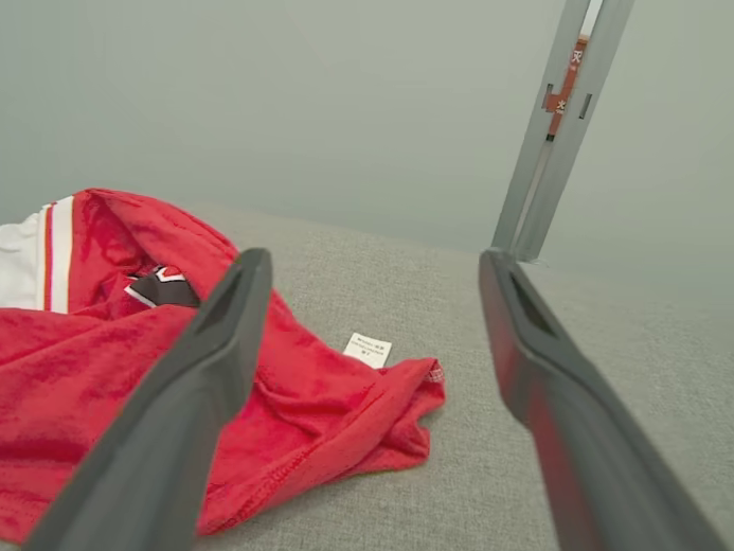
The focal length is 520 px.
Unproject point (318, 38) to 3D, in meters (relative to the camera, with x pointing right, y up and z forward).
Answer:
(-0.068, 0.334, 0.704)

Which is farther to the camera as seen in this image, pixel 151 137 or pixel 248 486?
pixel 151 137

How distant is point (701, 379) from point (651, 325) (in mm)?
67

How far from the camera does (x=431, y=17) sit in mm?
682

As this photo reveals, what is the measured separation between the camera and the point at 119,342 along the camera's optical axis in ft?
0.806

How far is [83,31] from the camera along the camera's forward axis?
0.717 m

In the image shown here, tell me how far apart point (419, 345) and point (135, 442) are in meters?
0.294

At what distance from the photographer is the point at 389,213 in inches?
32.44

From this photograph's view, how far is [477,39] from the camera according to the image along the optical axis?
27.25 inches

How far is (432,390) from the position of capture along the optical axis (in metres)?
0.299

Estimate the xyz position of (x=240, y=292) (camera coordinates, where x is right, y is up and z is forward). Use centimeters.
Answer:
(-2.2, -0.3, 9.1)

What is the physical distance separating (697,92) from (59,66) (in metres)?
0.926

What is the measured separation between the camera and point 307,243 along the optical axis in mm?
461

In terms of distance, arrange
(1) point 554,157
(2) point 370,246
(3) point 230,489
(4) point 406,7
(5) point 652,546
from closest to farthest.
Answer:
(5) point 652,546 < (3) point 230,489 < (2) point 370,246 < (4) point 406,7 < (1) point 554,157

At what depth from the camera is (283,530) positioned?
0.762 ft

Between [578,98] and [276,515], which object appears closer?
[276,515]

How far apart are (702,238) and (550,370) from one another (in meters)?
0.880

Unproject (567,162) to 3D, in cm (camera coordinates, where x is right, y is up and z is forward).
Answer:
(29.7, 16.8, 76.1)

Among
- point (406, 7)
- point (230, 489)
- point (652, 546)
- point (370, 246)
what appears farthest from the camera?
point (406, 7)

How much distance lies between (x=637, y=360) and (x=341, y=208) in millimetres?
533

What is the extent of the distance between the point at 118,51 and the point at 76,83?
0.088m

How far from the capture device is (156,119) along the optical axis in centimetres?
77.4
